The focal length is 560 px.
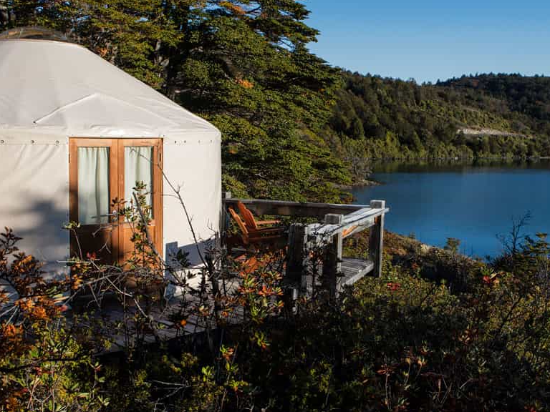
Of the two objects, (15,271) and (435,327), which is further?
(435,327)

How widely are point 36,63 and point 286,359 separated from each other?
391cm

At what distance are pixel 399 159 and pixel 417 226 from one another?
27.7 meters

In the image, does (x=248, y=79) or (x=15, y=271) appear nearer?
(x=15, y=271)

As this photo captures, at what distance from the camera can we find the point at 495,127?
57172mm

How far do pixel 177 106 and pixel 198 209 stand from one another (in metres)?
1.12

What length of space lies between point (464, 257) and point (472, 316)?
8.40 metres

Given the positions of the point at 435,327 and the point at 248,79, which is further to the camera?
the point at 248,79

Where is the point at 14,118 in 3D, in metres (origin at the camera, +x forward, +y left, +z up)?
(4.72, 2.12, 0.72)

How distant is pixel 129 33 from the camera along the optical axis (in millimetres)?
9530

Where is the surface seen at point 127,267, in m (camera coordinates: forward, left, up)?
(3.78, 0.97, -0.41)

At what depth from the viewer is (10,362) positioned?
7.99 ft

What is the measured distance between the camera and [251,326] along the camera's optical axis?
139 inches

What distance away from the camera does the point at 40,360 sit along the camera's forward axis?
2304mm

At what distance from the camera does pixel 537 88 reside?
69.7 metres

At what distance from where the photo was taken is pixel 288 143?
37.7 feet

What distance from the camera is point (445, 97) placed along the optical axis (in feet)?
209

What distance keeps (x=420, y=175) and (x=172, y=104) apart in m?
32.0

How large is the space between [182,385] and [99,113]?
2816mm

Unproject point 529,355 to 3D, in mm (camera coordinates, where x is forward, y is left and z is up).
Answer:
(3233, -1516, -888)

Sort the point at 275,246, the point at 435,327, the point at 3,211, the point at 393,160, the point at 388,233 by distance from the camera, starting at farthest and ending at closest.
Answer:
the point at 393,160 > the point at 388,233 > the point at 275,246 > the point at 3,211 > the point at 435,327

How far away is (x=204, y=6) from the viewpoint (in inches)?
427

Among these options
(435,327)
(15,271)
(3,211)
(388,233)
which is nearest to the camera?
(15,271)
